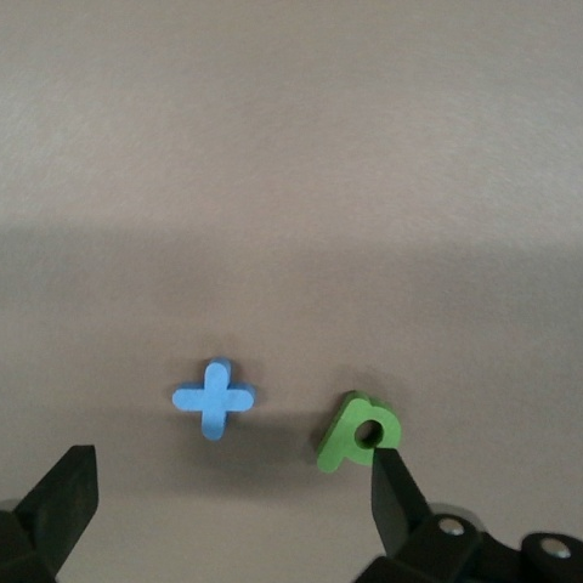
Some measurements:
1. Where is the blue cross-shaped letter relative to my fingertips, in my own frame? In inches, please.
left by 0.3 / up by 0.9 / forward by 0.5
